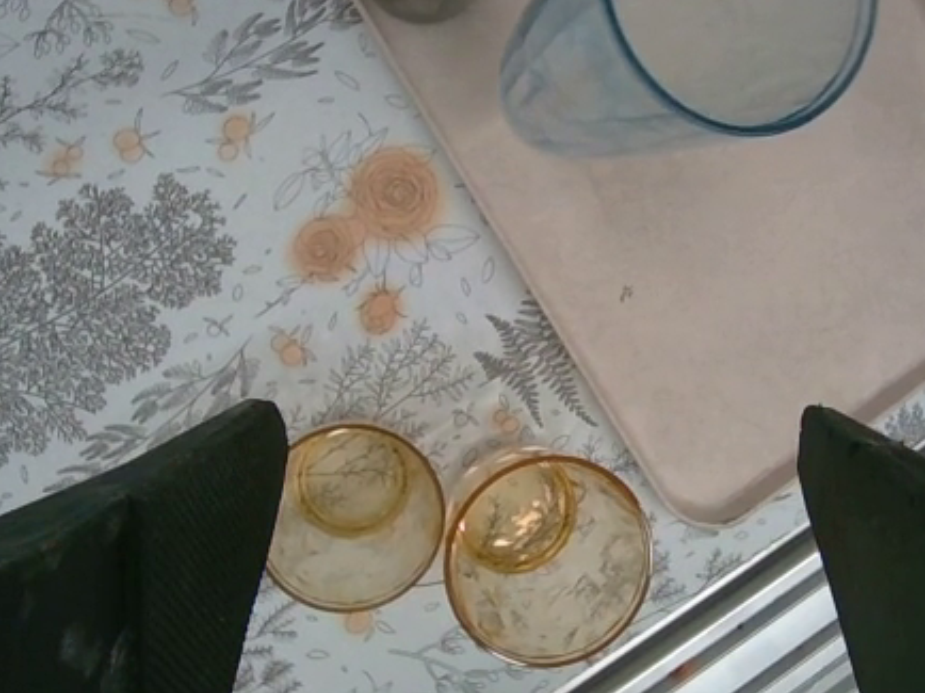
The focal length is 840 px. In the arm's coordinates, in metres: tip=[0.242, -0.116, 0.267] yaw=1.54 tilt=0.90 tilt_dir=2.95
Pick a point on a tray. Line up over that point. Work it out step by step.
Tray: pixel (740, 282)
Where the gripper would land: (439, 361)
Offset right in the picture ≈ 0.155 m
Offset up in the picture ≈ 0.040 m
Picture right, in the arm's axes = (cos(yaw), sin(yaw)) = (cos(1.54), sin(1.54)) = (0.031, 1.000)
Picture up, in the arm's axes = (-sin(yaw), cos(yaw)) = (-1.000, 0.031)
Move = offset right × picture right + offset up × picture up = 0.155 × (0.031, 1.000) + 0.040 × (-1.000, 0.031) = (-0.035, 0.156) m
New position = tip + move = (0.242, -0.116) + (-0.035, 0.156) = (0.207, 0.040) m
Length of the move = √((-0.035)² + 0.156²) = 0.160 m
Lined up to begin with (within 0.02 m)? 0.160 ≥ 0.02, so no
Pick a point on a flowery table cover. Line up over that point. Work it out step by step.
Flowery table cover: pixel (158, 197)
Where the gripper would land: (439, 361)
Offset right in the picture ≈ -0.128 m
Offset up in the picture ≈ 0.075 m
Picture right, in the arm's axes = (cos(yaw), sin(yaw)) = (cos(1.54), sin(1.54)) = (0.031, 1.000)
Picture up, in the arm's axes = (-sin(yaw), cos(yaw)) = (-1.000, 0.031)
Move = offset right × picture right + offset up × picture up = -0.128 × (0.031, 1.000) + 0.075 × (-1.000, 0.031) = (-0.079, -0.126) m
New position = tip + move = (0.242, -0.116) + (-0.079, -0.126) = (0.163, -0.242) m
Length of the move = √((-0.079)² + (-0.126)²) = 0.149 m
Lined up to begin with (within 0.02 m)? 0.149 ≥ 0.02, so no
